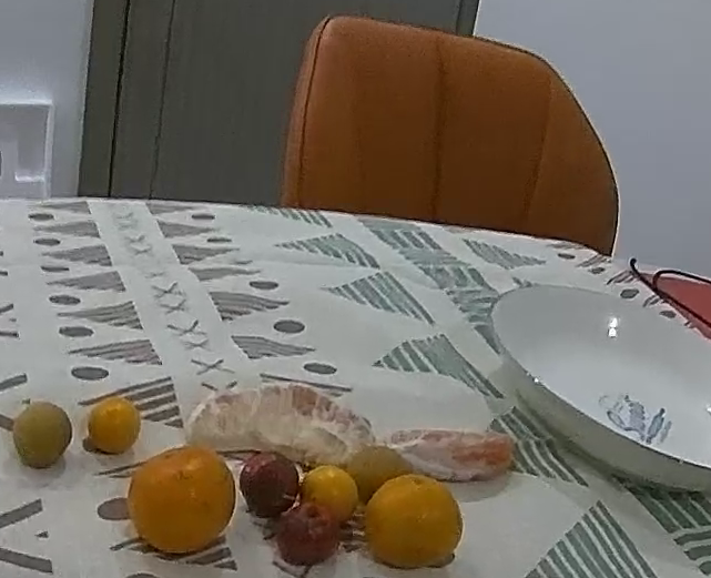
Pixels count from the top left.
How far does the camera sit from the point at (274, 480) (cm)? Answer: 32.3 centimeters.
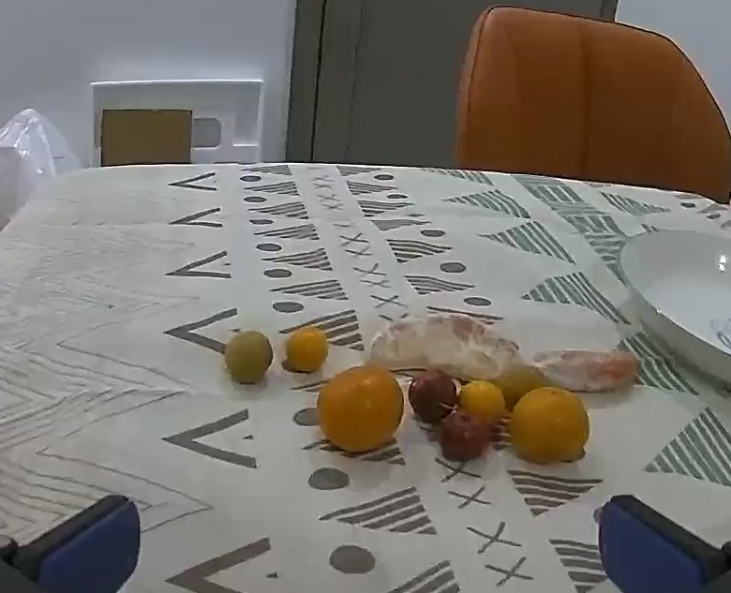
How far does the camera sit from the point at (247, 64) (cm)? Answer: 173.4 centimeters.
